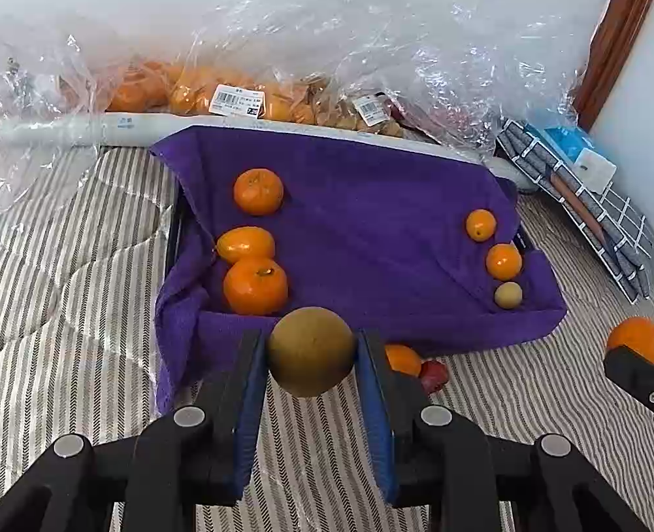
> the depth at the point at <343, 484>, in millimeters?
Maybe 217 mm.
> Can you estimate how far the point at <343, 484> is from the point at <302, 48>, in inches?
My estimate is 17.6 in.
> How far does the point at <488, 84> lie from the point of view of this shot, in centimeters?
40.8 cm from the camera.
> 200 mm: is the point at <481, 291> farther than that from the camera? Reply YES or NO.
YES
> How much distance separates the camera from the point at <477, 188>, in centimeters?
About 42.1 cm from the camera.
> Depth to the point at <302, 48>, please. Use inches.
Maybe 16.9 in.
